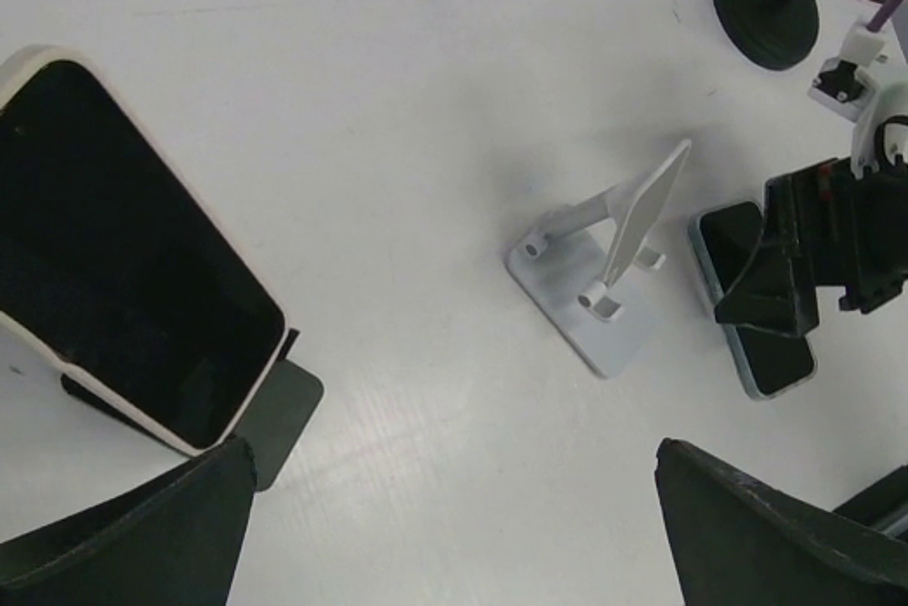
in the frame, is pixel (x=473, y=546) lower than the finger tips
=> Yes.
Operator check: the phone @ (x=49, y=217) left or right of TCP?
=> Left.
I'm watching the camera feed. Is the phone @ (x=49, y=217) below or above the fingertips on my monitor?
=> Above.
